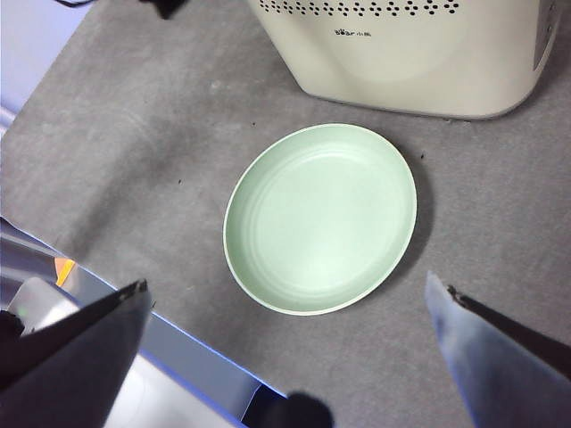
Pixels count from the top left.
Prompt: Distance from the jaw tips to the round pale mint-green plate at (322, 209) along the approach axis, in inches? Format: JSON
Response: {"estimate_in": 10.3}

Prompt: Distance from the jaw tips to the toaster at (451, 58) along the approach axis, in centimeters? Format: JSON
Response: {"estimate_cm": 20.9}

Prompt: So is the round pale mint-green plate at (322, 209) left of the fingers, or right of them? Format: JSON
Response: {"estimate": "right"}

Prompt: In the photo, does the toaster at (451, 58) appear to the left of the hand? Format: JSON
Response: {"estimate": false}

